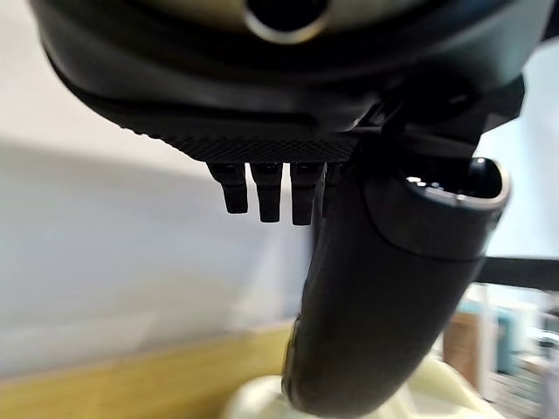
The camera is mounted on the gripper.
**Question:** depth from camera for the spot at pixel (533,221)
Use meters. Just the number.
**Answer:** 0.198

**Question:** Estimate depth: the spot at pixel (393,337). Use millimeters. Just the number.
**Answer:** 75

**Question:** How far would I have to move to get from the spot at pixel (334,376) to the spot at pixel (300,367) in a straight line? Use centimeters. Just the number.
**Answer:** 1.2

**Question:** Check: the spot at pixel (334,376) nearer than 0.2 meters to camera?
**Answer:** Yes.

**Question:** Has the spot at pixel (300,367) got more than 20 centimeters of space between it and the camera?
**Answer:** No.

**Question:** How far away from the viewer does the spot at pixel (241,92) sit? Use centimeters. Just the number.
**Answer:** 5.1

